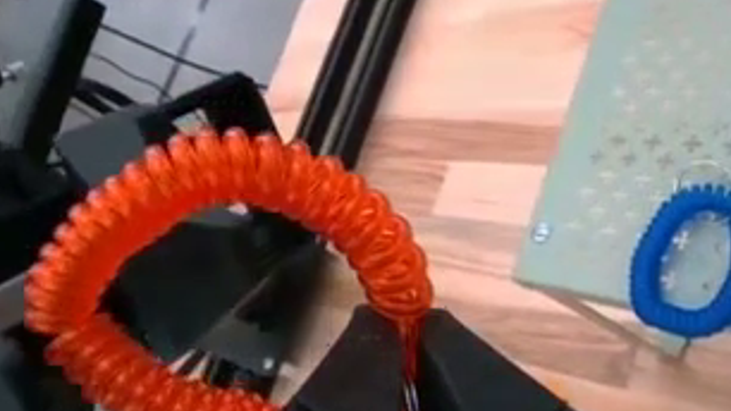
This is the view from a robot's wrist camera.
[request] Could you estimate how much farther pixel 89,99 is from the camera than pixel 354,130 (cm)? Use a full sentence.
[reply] The distance from the camera to pixel 89,99 minus the distance to pixel 354,130 comes out to 73.2cm.
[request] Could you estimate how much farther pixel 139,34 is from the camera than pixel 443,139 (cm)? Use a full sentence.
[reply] The distance from the camera to pixel 139,34 minus the distance to pixel 443,139 comes out to 285.2cm.
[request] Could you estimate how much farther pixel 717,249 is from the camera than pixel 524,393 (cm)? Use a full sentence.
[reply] The distance from the camera to pixel 717,249 minus the distance to pixel 524,393 comes out to 21.0cm.
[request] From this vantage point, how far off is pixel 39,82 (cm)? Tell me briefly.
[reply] The distance from the camera to pixel 39,82 is 94.8cm.
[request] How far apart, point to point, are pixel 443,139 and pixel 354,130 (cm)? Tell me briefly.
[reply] Between pixel 443,139 and pixel 354,130, the distance is 9.7cm.
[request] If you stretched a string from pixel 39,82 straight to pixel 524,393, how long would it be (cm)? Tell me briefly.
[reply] The estimated distance from pixel 524,393 to pixel 39,82 is 98.4cm.
